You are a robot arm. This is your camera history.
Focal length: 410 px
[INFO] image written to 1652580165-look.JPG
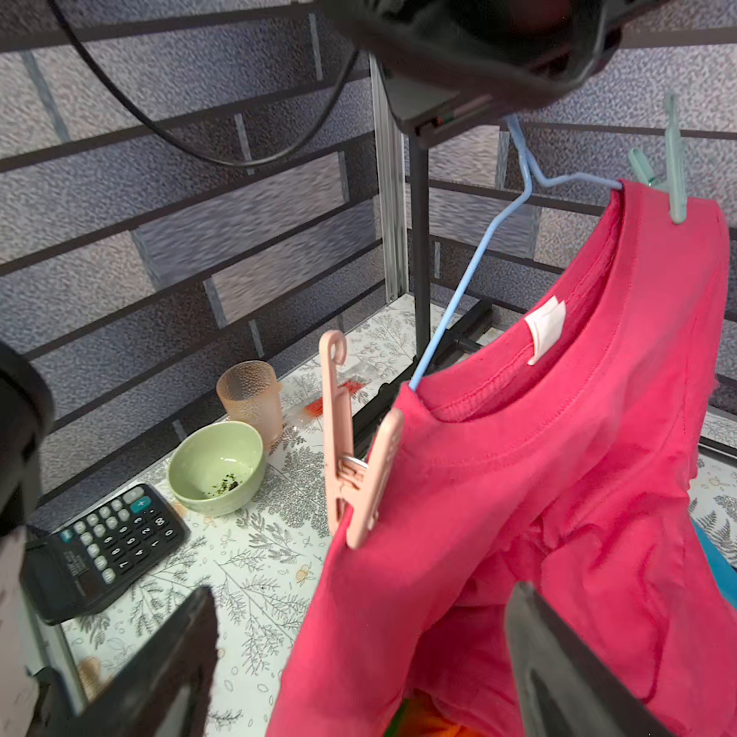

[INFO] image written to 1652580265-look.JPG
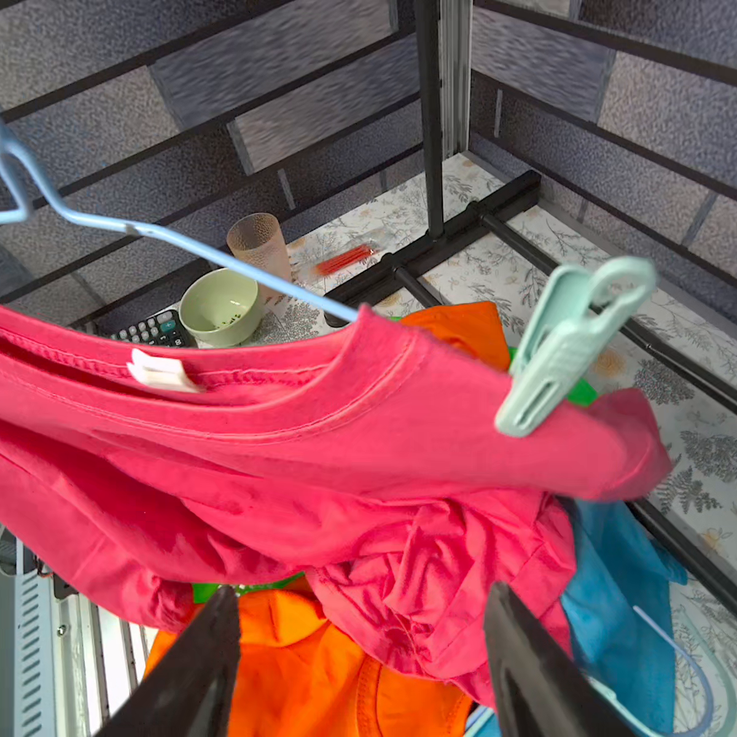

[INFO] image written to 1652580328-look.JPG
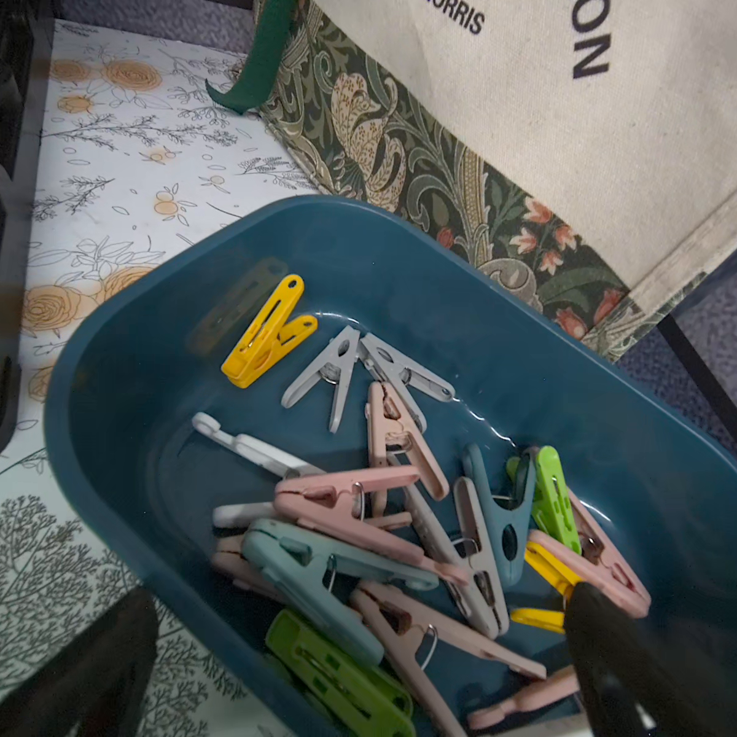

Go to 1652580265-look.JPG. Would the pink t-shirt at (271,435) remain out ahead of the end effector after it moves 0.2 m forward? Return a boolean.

false

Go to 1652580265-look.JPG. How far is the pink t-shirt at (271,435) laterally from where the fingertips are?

left 0.039 m

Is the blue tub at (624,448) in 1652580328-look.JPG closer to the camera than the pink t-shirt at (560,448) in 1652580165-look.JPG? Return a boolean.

true

